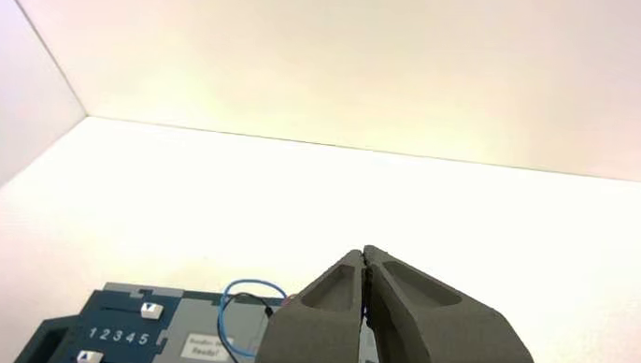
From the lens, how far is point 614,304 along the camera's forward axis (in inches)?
17.31

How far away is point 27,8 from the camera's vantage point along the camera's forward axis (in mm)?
750

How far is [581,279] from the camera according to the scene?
1.535 feet

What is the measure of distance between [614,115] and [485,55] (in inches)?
7.47

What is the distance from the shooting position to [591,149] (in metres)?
0.550

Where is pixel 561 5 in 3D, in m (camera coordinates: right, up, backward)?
(0.277, 0.203, -0.448)

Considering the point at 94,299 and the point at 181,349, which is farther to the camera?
the point at 94,299

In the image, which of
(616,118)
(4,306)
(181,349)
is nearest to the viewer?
(181,349)

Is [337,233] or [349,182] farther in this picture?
[349,182]

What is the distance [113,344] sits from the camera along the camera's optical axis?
40.6 cm

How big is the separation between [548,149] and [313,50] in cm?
37.8

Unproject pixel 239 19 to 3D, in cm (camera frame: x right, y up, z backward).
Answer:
(-12.0, 24.3, -60.8)

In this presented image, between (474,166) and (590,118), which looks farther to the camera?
(474,166)

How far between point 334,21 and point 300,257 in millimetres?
333

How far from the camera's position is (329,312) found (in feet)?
0.277

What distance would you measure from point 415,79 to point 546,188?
255 millimetres

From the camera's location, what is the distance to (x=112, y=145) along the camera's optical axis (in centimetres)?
81.5

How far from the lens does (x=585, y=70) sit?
48.4cm

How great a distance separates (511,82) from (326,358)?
0.550 meters

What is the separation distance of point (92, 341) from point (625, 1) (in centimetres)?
67.5

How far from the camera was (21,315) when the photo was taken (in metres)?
0.550

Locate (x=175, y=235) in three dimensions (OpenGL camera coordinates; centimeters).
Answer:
(-22.2, -8.3, -61.7)

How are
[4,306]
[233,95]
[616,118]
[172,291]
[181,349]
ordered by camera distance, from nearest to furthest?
[181,349] → [172,291] → [616,118] → [4,306] → [233,95]
